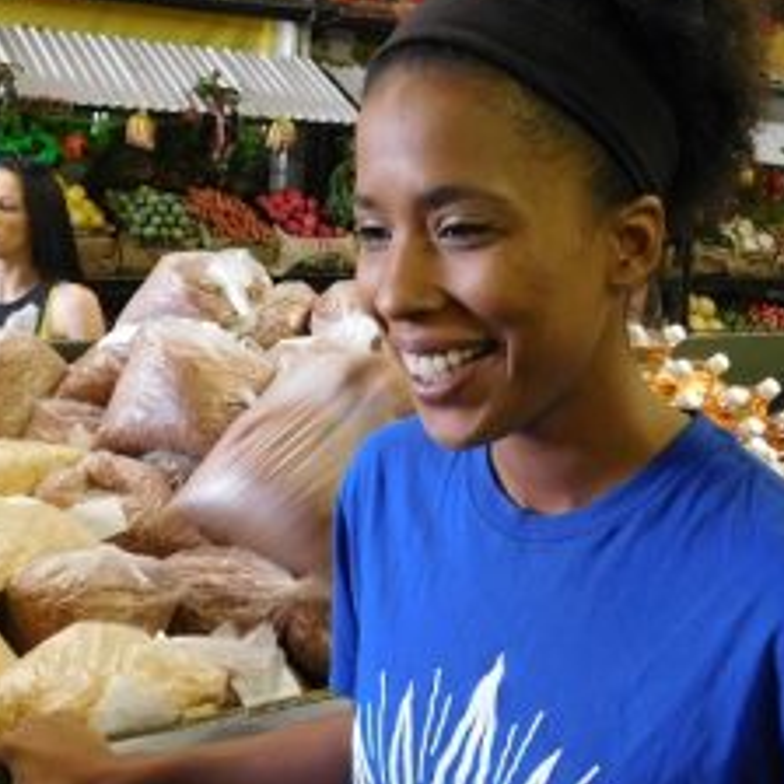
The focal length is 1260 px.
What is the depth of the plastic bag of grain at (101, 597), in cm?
136.1
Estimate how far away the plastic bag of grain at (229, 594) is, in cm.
149.4
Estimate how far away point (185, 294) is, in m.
2.707
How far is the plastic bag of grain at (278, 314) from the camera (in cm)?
261.5
